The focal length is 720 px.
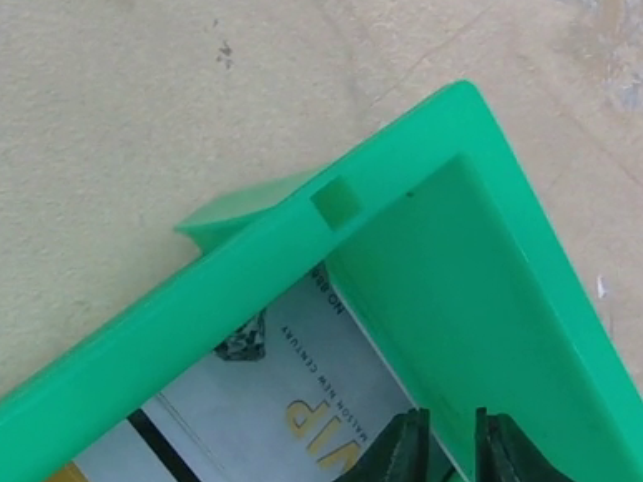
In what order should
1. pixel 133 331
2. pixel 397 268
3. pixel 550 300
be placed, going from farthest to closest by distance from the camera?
pixel 397 268
pixel 550 300
pixel 133 331

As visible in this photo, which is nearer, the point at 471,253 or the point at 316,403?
the point at 471,253

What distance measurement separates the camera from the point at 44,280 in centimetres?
17.3

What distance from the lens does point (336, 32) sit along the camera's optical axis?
20.4 centimetres

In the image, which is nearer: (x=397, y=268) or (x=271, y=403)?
(x=397, y=268)

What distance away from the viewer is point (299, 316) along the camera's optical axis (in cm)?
19.2

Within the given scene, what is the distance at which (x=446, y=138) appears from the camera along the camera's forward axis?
0.121 m

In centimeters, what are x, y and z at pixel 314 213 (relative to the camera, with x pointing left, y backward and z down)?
(0.1, -10.8, -0.4)

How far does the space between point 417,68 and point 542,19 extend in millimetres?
55

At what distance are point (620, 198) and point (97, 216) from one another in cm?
17.4

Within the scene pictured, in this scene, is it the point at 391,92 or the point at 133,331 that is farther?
the point at 391,92

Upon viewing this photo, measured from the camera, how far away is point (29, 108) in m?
0.173

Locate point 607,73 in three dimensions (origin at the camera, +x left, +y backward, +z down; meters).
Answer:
(-0.102, -0.247, -0.061)

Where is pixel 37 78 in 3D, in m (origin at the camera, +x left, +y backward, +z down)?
(0.061, -0.174, -0.035)

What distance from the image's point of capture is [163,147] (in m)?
0.184

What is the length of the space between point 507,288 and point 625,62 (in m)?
0.160

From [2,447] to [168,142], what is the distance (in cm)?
10.1

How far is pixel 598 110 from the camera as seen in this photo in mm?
245

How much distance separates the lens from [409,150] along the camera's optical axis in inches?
4.63

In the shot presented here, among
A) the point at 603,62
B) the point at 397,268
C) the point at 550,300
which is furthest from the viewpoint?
the point at 603,62

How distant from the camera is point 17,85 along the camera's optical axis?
0.565 feet

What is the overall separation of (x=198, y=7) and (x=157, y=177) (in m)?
0.044

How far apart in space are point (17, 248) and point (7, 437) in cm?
8.2
